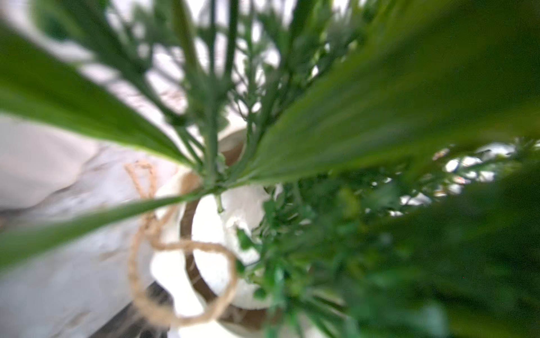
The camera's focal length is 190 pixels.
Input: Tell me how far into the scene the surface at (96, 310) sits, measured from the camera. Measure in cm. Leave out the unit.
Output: 9.9
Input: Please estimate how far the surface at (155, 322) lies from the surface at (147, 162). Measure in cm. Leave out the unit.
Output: 8.6
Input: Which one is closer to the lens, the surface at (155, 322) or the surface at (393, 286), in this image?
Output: surface at (393, 286)
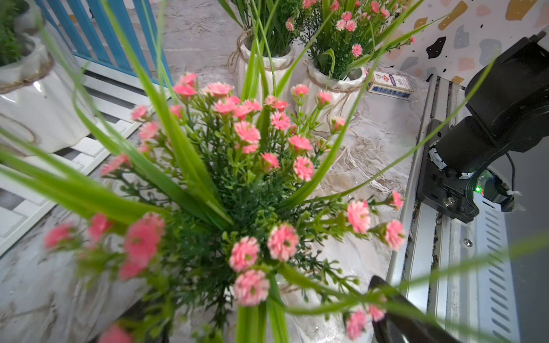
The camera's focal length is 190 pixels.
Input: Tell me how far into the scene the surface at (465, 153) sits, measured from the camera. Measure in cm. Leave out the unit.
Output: 27.0
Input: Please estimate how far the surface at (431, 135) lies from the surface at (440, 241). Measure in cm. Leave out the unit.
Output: 19.3
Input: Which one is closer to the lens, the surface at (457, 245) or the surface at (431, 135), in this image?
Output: surface at (457, 245)
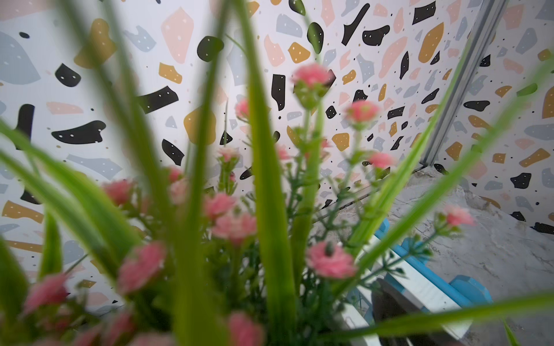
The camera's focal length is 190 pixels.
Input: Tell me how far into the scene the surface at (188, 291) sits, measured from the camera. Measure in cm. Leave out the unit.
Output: 6.1
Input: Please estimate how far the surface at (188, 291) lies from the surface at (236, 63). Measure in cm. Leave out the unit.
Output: 30.9
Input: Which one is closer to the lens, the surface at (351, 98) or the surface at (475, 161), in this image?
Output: surface at (351, 98)
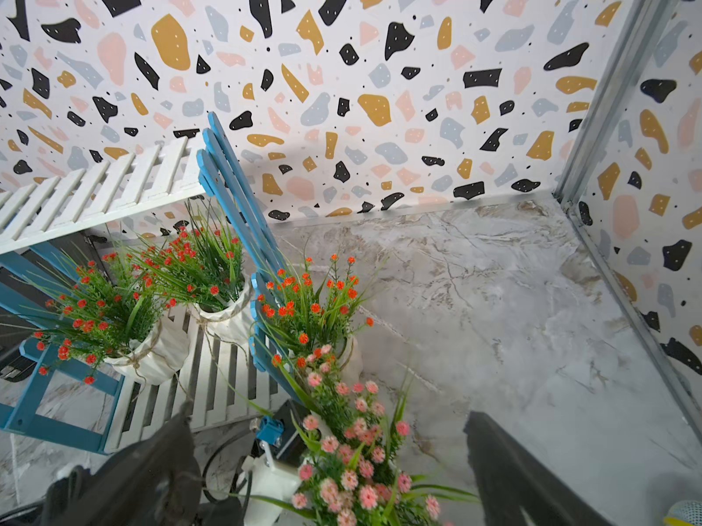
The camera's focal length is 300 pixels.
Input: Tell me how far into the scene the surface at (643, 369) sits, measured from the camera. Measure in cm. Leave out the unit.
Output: 37.4
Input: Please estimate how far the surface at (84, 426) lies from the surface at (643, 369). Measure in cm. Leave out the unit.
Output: 77.0
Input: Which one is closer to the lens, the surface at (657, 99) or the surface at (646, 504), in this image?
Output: surface at (646, 504)
